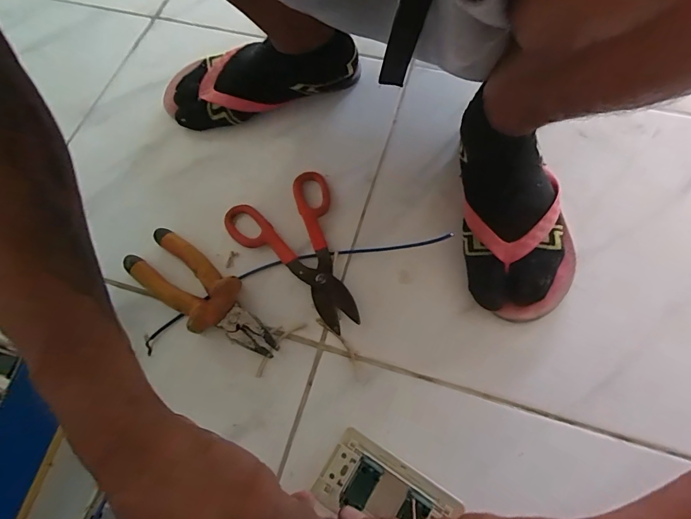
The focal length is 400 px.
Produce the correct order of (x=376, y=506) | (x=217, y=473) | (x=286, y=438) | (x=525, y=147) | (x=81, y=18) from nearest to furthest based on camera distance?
(x=217, y=473)
(x=376, y=506)
(x=286, y=438)
(x=525, y=147)
(x=81, y=18)

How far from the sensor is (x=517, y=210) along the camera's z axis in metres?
0.42

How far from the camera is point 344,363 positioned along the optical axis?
397mm

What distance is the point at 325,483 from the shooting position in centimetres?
35.1

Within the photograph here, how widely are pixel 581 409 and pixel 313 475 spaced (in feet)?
0.84

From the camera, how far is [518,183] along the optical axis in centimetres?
41.6

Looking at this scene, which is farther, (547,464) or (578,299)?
(578,299)

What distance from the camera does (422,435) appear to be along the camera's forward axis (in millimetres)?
366

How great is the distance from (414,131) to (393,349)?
0.906ft

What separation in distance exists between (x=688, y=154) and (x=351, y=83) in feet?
1.37

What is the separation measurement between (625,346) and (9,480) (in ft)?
1.82

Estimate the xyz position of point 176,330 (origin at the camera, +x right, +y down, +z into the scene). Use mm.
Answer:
(-177, 74, 417)

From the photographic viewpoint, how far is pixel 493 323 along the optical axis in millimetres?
406

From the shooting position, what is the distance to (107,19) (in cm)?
57.8

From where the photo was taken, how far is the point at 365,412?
1.213 feet

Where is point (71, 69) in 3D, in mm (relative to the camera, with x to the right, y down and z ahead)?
(-360, -249, 523)

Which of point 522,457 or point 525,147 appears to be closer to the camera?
point 522,457

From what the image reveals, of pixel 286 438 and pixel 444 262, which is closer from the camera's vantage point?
pixel 286 438

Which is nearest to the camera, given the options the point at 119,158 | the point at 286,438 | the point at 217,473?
the point at 217,473

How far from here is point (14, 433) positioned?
12.35 inches

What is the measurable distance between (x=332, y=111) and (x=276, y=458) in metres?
0.41

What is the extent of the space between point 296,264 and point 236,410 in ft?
0.51

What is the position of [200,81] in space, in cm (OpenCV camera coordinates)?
(-18.2, -22.3, 50.3)
